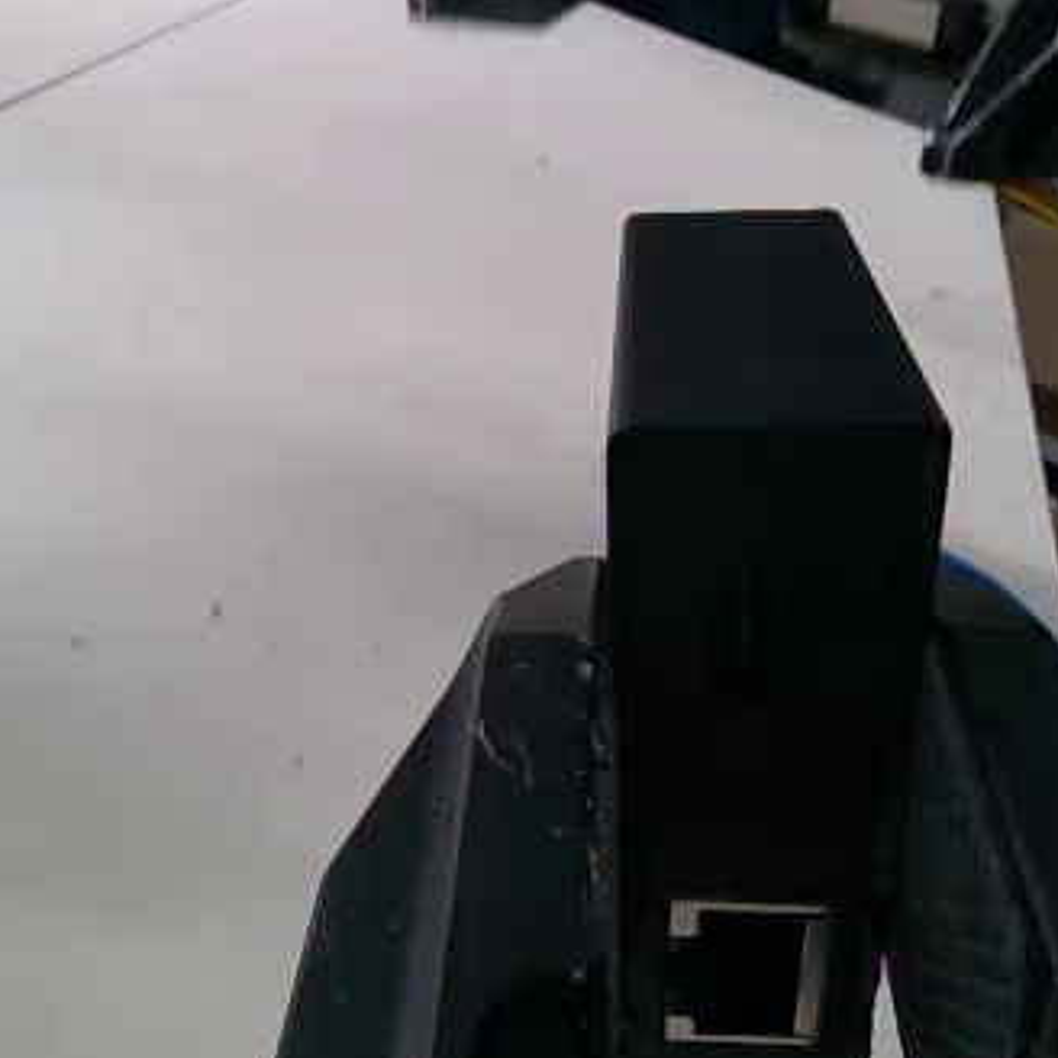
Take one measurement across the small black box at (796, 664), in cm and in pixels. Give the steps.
Real size ≈ 1.9 cm
Endpoints: (611, 664), (920, 664)
Apparent size = 920 - 611 = 309 px
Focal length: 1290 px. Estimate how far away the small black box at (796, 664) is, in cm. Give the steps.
Depth = focal length * real size / apparent size = 1290 * 1.9 / 309 = 7.9 cm
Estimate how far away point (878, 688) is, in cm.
7.9
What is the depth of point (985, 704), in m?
0.073
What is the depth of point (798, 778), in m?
0.082
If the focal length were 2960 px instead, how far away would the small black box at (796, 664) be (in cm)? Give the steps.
Depth = focal length * real size / apparent size = 2960 * 1.9 / 309 = 18.2 cm
